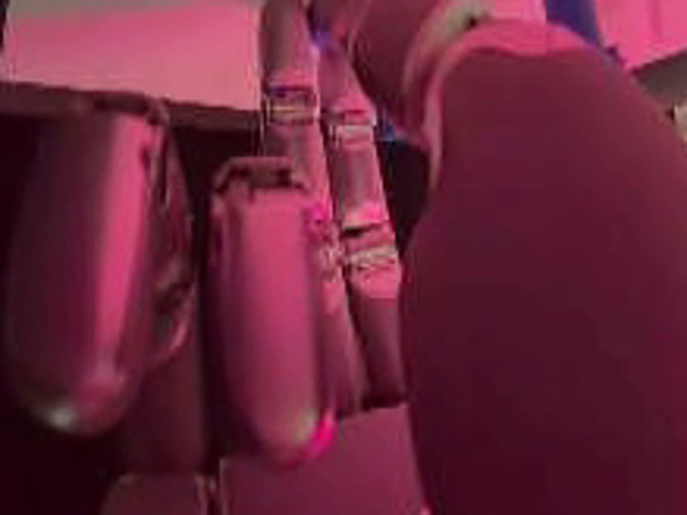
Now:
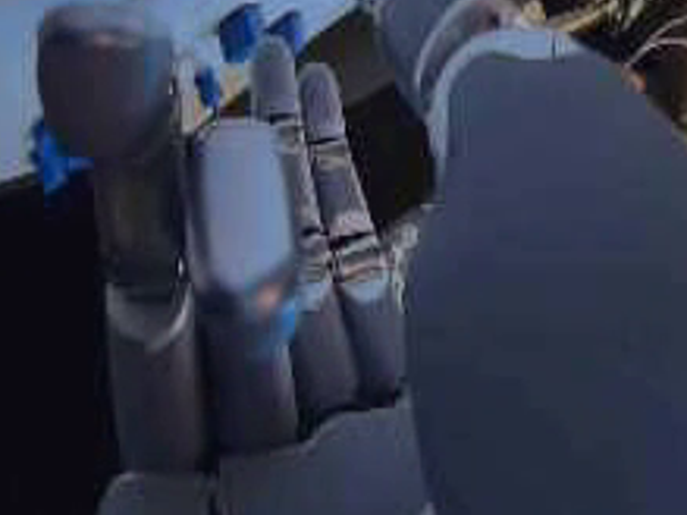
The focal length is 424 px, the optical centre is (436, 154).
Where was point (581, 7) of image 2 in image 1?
out of view
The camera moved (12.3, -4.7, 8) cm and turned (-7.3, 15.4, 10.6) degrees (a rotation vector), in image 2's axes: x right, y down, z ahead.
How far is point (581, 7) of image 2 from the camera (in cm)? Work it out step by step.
Same point in image 1: out of view, so can't triangulate
Depth by eye ≈ 151.9 cm
